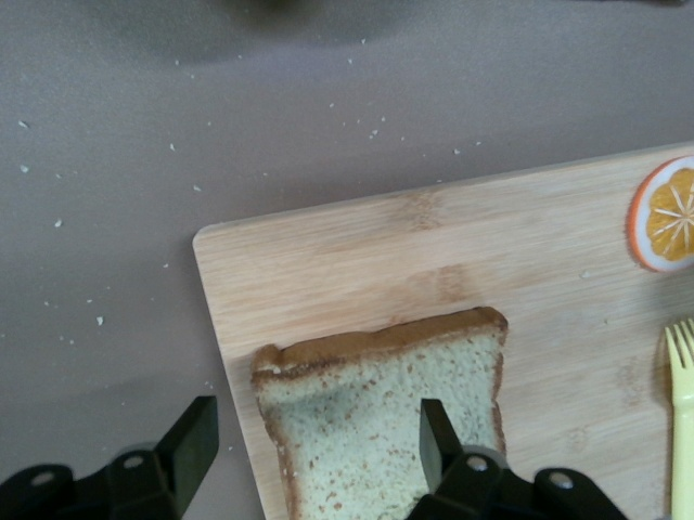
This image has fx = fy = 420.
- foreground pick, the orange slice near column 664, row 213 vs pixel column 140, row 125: pixel column 140, row 125
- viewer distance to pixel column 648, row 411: 244 millimeters
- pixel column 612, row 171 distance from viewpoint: 199 millimeters
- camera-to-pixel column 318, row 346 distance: 189 millimeters
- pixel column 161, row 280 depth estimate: 186 millimeters
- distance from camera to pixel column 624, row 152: 211 millimeters
